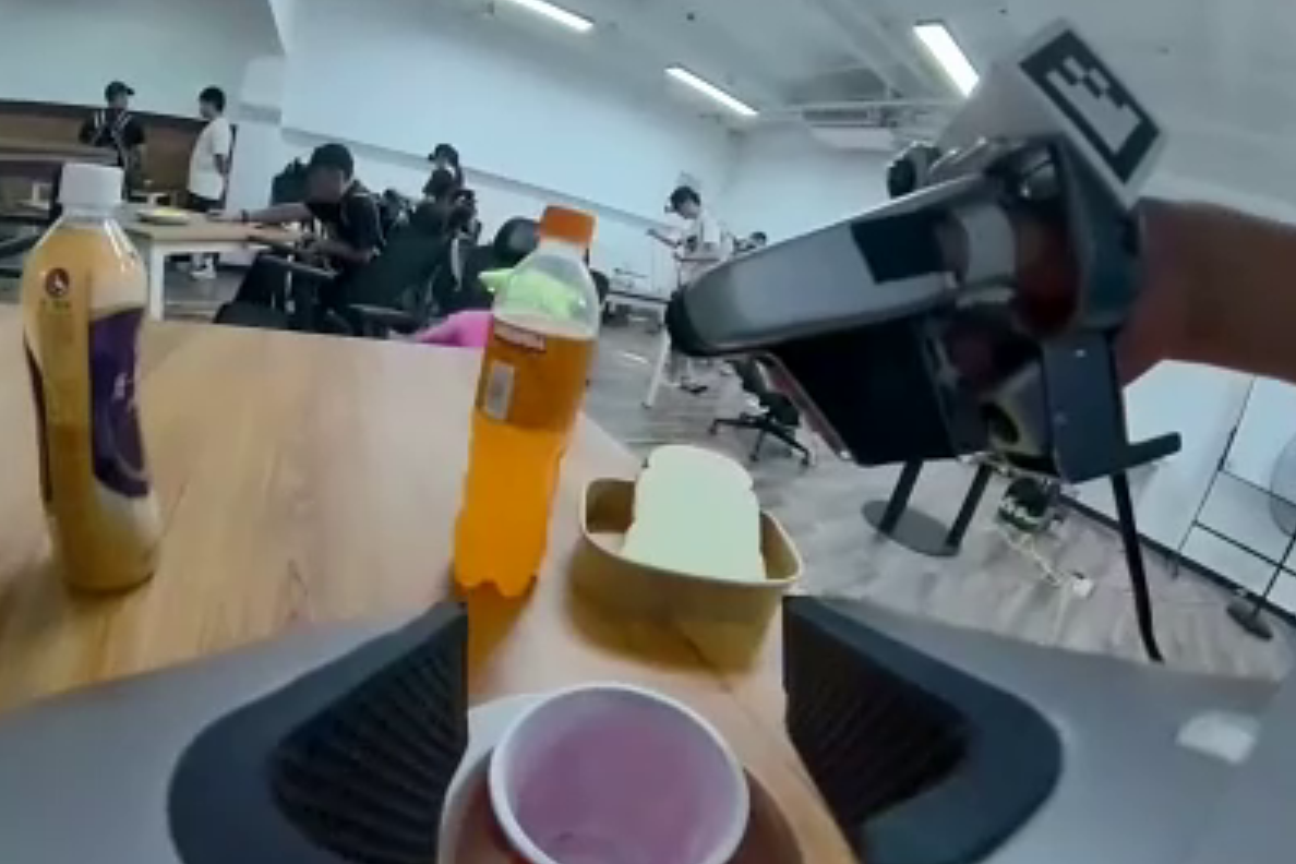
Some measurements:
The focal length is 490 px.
Operator: Tell me the width of the orange bottle at (544, 306) in the real world. Report lengths in cm.
Robot: 5.6 cm
